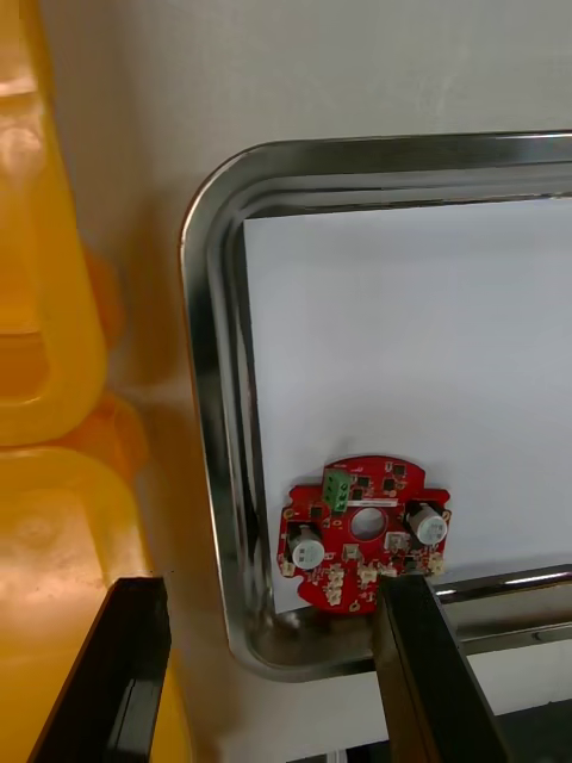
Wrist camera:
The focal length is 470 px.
Measured across, the circuit board comes to 9 cm.
In real life, the green block is about 2 cm long.
